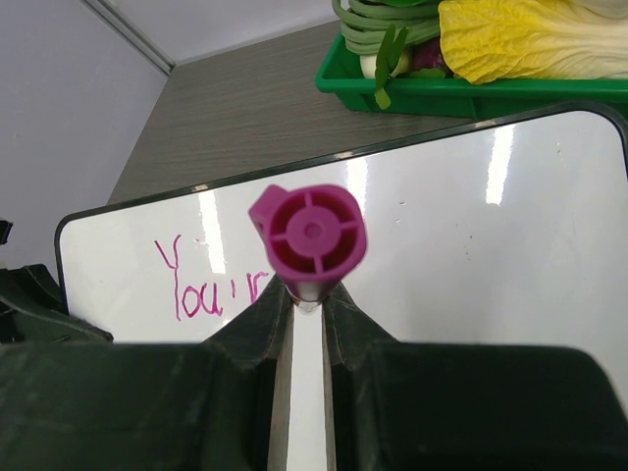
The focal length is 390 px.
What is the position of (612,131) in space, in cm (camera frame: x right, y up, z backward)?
(14.8, 5.1, -18.9)

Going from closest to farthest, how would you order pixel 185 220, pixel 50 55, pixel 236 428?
pixel 236 428 → pixel 185 220 → pixel 50 55

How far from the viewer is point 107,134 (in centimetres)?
76.5

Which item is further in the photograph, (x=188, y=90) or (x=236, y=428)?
(x=188, y=90)

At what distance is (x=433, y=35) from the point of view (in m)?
0.355

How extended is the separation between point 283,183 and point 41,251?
650 mm

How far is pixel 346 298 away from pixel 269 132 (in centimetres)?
46.9

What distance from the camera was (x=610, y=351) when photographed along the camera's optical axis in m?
0.189

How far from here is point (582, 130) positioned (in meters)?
0.193

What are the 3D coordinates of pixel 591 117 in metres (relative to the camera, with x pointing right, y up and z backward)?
(0.140, 0.060, -0.192)

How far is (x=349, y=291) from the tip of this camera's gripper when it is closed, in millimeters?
95

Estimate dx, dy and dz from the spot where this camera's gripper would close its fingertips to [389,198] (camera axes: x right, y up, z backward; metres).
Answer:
(0.047, 0.040, -0.079)

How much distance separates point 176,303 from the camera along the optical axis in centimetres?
29.0

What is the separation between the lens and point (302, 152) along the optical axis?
0.493 metres

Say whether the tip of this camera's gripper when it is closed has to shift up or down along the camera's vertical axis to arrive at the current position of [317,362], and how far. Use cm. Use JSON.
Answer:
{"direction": "down", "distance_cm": 6.4}

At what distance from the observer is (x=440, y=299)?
22.0 centimetres

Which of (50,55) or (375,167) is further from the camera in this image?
(50,55)

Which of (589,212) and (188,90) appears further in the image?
(188,90)

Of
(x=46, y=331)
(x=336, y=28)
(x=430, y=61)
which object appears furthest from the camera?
(x=336, y=28)

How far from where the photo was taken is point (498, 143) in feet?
0.678

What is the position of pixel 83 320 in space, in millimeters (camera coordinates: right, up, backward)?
(-198, -73, -327)

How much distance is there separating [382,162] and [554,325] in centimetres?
12.8

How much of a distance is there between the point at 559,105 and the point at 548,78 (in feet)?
0.403

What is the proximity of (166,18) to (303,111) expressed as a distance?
428mm

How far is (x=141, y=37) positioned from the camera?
79.1cm

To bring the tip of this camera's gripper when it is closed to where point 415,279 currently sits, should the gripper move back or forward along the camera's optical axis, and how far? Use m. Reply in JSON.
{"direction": "forward", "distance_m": 0.075}

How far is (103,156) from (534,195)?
791 mm
